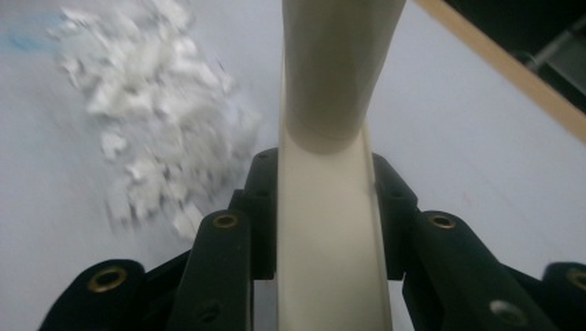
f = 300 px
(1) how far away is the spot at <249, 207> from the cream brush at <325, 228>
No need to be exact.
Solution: Somewhere around 2 centimeters.
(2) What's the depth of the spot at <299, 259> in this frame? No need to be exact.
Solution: I'd say 8 centimeters.
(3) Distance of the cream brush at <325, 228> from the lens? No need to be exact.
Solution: Maybe 8 centimeters.
